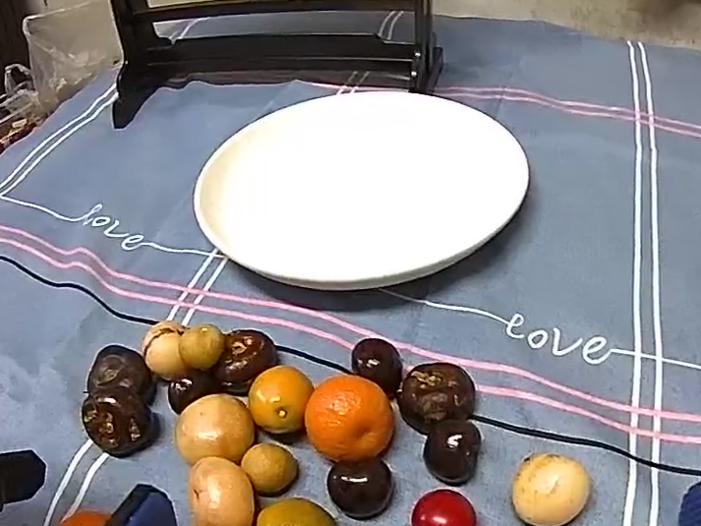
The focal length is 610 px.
**Estimate the distance between the camera and the orange near <348, 416>. (Unit: cm)**
Roughly 29.6 centimetres from the viewpoint.

**How wide must the gripper open to fit around the orange near <348, 416> (cm)?**
I'd say 4.6 centimetres.

